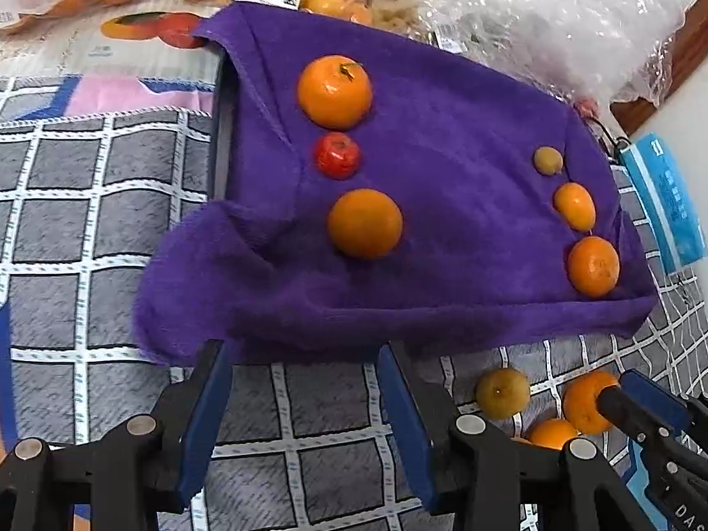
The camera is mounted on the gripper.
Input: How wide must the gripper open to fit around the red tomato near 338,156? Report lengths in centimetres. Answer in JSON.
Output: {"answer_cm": 2.3}
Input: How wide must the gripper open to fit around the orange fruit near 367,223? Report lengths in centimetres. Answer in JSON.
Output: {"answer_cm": 3.4}
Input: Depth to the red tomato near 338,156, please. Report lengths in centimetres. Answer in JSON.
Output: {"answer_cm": 19.5}
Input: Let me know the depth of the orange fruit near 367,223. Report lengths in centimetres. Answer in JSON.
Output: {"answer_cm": 16.8}
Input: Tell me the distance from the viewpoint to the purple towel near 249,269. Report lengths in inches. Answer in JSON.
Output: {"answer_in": 5.6}
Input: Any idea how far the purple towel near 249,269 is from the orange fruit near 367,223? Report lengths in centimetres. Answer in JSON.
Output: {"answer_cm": 5.7}
